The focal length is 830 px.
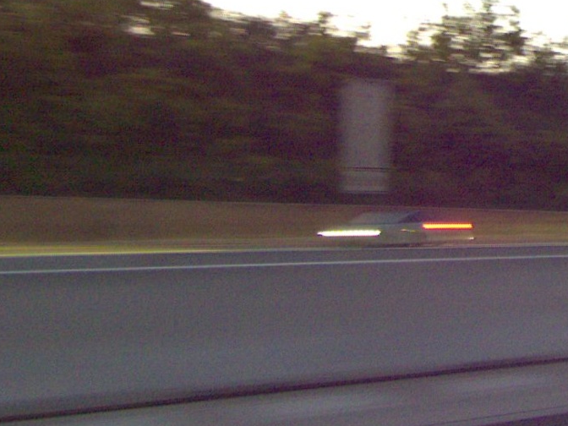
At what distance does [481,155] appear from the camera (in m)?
40.2

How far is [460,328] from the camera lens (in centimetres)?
638

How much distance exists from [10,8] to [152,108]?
28.0ft

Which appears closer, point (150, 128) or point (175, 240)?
point (175, 240)

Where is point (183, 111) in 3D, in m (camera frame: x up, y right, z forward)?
(4.58, -4.44, 41.02)

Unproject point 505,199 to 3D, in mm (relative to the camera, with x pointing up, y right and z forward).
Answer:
(641, 10701, 39582)

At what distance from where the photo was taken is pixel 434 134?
4058cm

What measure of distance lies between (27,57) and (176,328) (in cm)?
3397

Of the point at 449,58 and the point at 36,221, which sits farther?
the point at 449,58

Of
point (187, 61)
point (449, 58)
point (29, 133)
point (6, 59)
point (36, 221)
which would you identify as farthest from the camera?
point (449, 58)

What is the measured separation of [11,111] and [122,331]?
34.0m

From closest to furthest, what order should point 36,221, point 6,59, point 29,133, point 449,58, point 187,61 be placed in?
point 36,221 < point 29,133 < point 6,59 < point 187,61 < point 449,58

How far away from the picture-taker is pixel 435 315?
6321 millimetres

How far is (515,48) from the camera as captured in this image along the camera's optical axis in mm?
54880

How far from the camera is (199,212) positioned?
109 feet

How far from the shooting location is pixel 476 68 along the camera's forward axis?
4896 centimetres

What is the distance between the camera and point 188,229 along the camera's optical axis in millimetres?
33140

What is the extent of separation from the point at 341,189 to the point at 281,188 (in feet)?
8.81

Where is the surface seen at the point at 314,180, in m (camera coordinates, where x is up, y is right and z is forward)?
(1.35, 1.40, 37.03)

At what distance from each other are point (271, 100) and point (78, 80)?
9.89 meters

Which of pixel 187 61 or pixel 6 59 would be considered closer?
pixel 6 59

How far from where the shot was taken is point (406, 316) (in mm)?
6256

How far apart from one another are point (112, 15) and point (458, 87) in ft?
52.7
